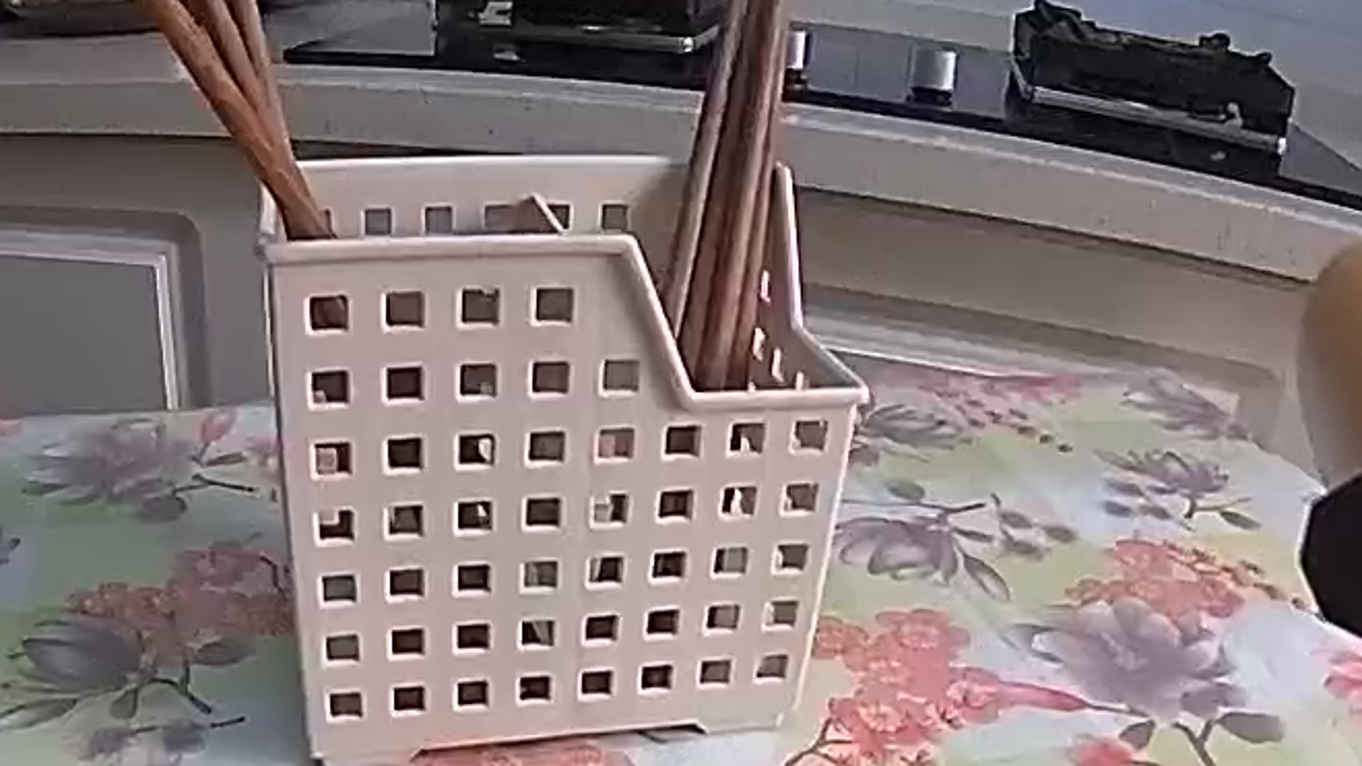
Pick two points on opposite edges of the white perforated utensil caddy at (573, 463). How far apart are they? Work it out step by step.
Real size ≈ 15.9 cm
Endpoints: (551, 160), (594, 730)
Size in pixels = √((594 - 551)² + (730 - 160)²) = 572 px
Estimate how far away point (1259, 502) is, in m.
0.527
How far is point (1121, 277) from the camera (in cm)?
71.5
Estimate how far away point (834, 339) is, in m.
0.792
